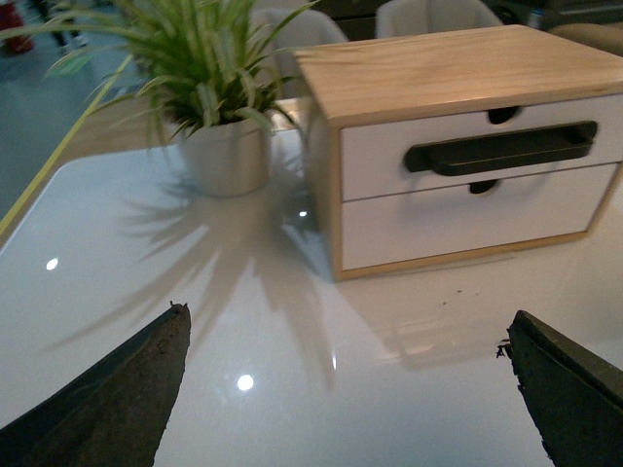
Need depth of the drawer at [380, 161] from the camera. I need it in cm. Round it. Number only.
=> 38
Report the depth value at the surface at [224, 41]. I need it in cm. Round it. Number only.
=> 48
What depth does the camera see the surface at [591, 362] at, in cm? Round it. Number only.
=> 8
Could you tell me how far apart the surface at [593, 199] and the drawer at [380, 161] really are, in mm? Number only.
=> 292
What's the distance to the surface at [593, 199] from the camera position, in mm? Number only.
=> 469
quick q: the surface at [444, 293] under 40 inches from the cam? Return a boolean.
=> true
